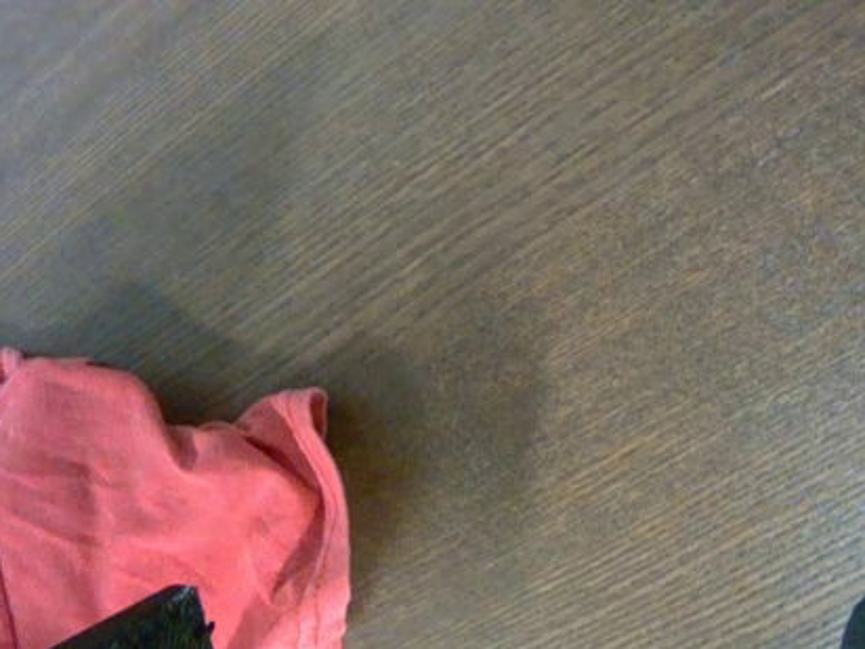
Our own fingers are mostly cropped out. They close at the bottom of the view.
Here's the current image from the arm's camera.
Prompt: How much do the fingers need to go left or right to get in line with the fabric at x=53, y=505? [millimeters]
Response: left by 151

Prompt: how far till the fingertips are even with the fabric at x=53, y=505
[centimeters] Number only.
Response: 10.5

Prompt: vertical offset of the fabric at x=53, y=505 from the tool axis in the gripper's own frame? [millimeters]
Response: down by 55

